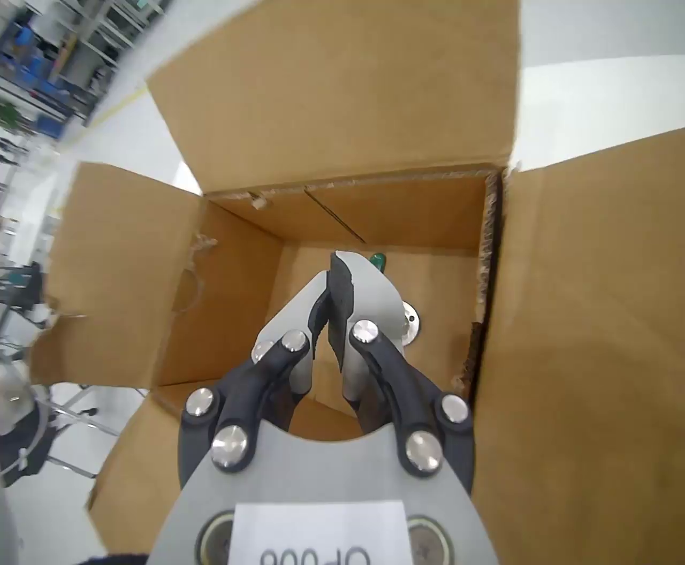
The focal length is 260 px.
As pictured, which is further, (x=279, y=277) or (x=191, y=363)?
(x=279, y=277)

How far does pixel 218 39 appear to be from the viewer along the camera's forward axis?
0.188 metres

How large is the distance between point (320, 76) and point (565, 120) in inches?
11.44

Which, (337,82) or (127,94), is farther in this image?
(127,94)

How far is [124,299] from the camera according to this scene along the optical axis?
28.9 cm

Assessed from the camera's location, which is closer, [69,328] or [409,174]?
[409,174]

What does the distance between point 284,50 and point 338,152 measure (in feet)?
0.250

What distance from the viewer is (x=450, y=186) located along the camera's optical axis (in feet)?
0.590

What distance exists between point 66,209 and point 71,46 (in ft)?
19.392

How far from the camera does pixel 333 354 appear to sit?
34.4 centimetres

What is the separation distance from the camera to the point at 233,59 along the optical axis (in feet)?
0.633

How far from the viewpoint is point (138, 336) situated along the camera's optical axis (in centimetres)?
29.4

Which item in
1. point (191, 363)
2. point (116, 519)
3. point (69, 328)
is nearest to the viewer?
point (116, 519)

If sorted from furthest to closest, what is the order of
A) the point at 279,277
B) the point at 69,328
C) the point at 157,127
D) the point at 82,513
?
the point at 157,127, the point at 82,513, the point at 279,277, the point at 69,328

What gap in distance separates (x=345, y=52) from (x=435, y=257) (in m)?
0.223

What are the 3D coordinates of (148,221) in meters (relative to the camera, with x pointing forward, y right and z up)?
(0.303, -0.218, 0.061)

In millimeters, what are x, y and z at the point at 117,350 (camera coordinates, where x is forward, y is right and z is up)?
(283, -241, -87)

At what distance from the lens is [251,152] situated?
0.795 feet

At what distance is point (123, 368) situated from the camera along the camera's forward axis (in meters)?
0.286

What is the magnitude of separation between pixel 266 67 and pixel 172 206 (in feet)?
0.685

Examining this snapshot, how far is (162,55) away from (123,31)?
1674mm

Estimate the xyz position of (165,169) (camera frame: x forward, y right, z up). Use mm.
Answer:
(2060, -1348, 846)

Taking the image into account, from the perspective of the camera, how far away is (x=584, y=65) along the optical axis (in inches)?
10.24
